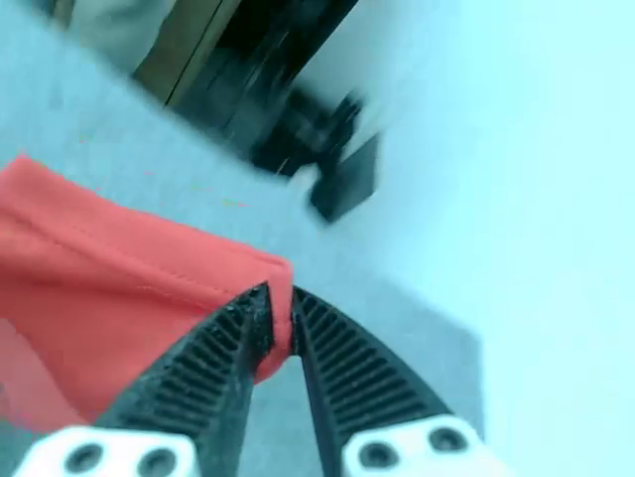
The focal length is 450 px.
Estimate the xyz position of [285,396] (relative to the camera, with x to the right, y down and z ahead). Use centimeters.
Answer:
(-2.6, 16.3, 45.2)

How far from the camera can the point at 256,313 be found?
118 millimetres

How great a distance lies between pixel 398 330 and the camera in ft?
1.85

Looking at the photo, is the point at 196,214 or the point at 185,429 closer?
the point at 185,429

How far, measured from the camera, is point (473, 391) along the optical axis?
58.5 cm

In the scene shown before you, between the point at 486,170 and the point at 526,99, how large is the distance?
12.0 centimetres

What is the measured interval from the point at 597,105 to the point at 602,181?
4.49 inches

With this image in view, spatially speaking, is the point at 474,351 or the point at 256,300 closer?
the point at 256,300

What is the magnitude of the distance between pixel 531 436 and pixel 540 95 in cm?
47.5

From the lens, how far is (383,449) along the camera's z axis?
2.99 inches

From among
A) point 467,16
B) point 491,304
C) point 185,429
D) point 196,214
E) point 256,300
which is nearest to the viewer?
point 185,429

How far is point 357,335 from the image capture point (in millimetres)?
107

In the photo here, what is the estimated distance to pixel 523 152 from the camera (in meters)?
0.66

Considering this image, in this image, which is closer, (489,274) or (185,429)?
(185,429)

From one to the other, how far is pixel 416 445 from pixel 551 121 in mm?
678

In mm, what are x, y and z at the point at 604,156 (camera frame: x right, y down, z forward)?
(355, -92, 547)

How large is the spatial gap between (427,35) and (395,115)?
0.20 m

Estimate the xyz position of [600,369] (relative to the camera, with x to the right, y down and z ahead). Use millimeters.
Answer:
(291, 137, 455)

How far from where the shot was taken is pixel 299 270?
525 millimetres

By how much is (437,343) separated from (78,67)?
1.748 ft

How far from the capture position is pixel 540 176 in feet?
2.04

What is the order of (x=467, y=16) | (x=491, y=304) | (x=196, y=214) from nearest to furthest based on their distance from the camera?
(x=196, y=214) < (x=491, y=304) < (x=467, y=16)

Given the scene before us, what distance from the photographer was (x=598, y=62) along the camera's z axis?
0.60 m
